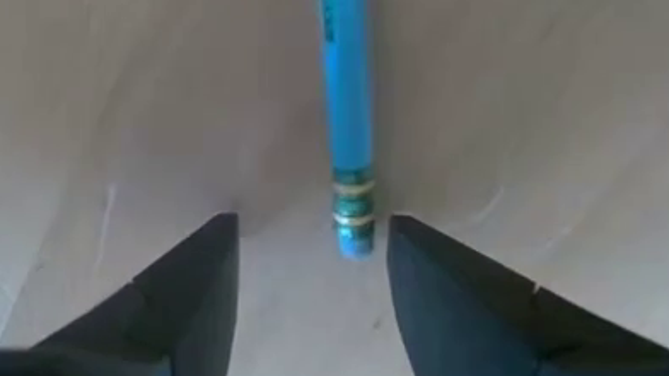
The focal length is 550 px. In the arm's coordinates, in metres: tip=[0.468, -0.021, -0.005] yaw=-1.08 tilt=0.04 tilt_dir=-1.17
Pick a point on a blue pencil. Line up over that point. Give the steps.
Blue pencil: at (357, 216)
Spot straight below the gripper: (308, 251)
Gap right in the image: about 0.008 m
Gap up in the image: about 0.011 m
Image right, in the arm's axes = (cos(yaw), sin(yaw)) = (cos(-1.08), sin(-1.08)) = (0.471, -0.882)
Image up, in the arm's axes = (-sin(yaw), cos(yaw)) = (0.882, 0.471)
Move = gap right * image right + gap up * image up = 0.008 * (0.471, -0.882) + 0.011 * (0.882, 0.471) = (0.013, -0.002) m
New position = tip + move = (0.468, -0.021) + (0.013, -0.002) = (0.481, -0.023) m
Length of the move = sqrt(0.013^2 + (-0.002)^2) = 0.013 m
Lined up to begin with (within 0.02 m)? 0.013 < 0.02, so yes
